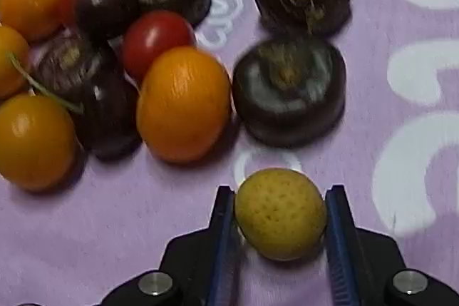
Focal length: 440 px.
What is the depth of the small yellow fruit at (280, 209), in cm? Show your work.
True size ≈ 2.5 cm
Edge pixels: (280, 167), (280, 262)
Size in pixels = 262 − 167 = 95 px
Distance from the camera = focal length × true size ÷ size in pixels = 440 × 2.5 ÷ 95 = 11.6 cm
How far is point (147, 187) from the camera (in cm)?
14.9
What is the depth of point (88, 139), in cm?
14.9
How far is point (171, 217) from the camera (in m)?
0.140
